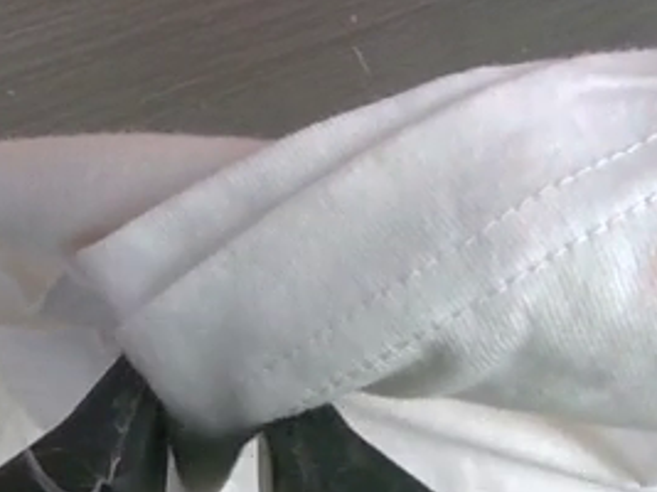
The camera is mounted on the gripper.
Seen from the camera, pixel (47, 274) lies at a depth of 136 mm.
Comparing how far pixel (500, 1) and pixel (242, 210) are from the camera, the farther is pixel (500, 1).
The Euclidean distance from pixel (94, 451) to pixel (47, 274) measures 46 mm.
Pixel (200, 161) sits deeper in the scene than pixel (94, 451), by 24 mm.
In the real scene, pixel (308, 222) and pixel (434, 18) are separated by 516 mm, point to point.
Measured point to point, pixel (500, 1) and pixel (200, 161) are 543 mm apart.
